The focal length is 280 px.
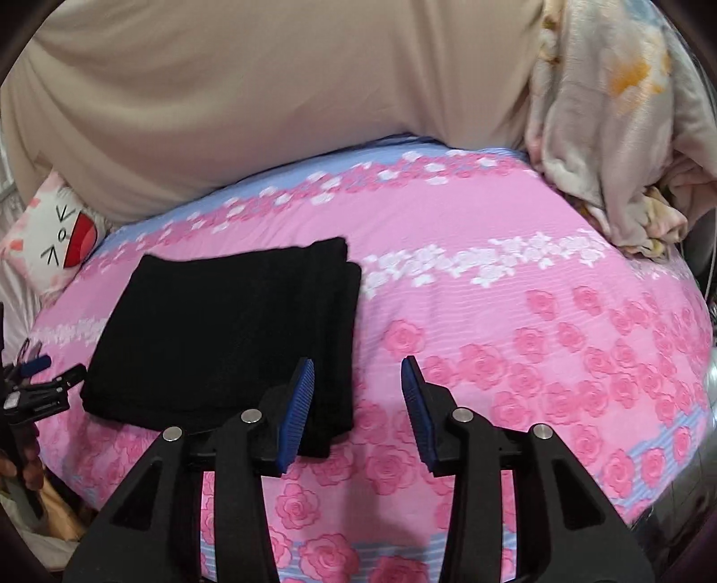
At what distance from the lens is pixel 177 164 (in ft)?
1.557

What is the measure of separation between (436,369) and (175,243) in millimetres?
512

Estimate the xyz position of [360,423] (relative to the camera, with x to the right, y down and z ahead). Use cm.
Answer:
(0.1, 9.0, 17.3)

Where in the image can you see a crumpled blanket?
[618, 148]

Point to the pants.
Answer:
(228,341)

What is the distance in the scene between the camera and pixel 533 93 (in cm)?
32.6

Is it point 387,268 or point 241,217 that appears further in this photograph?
point 241,217

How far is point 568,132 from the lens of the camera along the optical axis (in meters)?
0.298

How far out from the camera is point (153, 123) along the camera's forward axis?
0.363 metres

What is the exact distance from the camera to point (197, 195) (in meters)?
0.585

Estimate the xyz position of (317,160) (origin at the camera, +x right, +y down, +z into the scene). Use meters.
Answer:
(-0.088, -0.286, 0.552)

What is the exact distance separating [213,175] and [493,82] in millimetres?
625

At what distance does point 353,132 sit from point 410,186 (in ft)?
0.633

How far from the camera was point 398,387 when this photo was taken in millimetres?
189

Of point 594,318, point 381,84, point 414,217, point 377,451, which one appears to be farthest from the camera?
point 381,84

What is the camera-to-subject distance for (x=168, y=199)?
0.574 m

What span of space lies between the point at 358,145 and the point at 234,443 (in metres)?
0.604

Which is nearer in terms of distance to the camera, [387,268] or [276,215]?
[387,268]

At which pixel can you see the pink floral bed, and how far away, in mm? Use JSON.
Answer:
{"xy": [515, 341], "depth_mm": 198}

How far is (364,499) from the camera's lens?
134 mm
